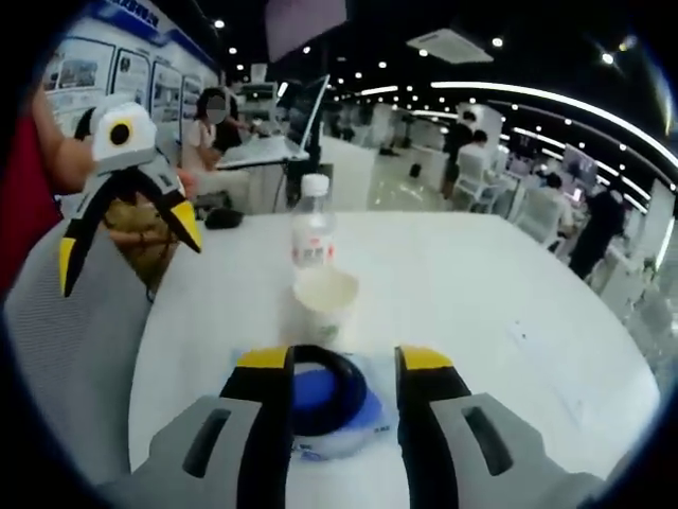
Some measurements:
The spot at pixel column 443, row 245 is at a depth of 0.54 metres.
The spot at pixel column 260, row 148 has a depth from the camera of 0.71 metres.
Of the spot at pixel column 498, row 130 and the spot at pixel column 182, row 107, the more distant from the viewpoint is the spot at pixel column 498, row 130.
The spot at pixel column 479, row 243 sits 0.58 metres from the camera.
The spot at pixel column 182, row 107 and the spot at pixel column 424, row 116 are 4.62 metres apart.
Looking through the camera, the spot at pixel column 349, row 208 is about 2.17 metres away.
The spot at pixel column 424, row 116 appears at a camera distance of 4.07 metres.
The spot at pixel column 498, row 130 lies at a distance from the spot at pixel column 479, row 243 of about 4.27 metres.
